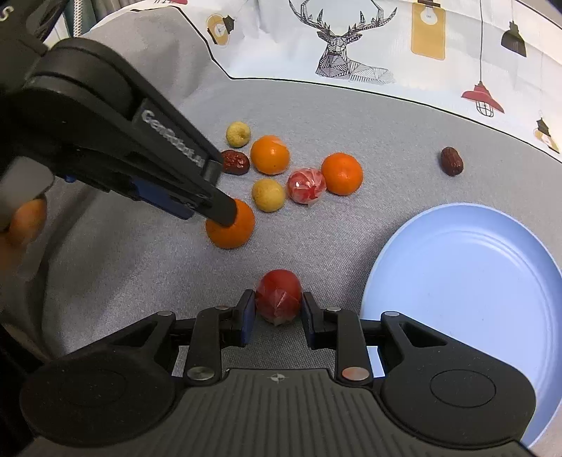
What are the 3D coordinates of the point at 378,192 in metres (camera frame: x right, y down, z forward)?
(0.089, -0.039, 0.221)

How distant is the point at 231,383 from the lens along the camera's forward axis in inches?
2.08

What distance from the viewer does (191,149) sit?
0.287 ft

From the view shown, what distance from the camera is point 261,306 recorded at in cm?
13.9

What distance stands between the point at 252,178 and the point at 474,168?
243mm

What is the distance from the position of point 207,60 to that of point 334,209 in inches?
12.48

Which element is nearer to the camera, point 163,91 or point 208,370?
point 208,370

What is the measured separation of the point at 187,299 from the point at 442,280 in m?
0.191

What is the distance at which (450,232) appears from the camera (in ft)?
0.582

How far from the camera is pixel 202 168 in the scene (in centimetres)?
9.6

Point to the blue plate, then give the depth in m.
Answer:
(467,281), 0.162 m

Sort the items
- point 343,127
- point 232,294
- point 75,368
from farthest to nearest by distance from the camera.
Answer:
point 343,127
point 232,294
point 75,368

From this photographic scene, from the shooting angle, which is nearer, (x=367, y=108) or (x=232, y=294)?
(x=232, y=294)

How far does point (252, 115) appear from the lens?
304 millimetres

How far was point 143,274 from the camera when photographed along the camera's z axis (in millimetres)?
200

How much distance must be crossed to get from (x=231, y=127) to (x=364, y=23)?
326mm

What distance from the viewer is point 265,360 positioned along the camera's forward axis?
156 mm

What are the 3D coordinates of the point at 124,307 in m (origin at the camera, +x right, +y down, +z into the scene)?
(-0.126, 0.058, 0.183)

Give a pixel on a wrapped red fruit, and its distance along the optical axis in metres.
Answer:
(279,295), 0.136 metres
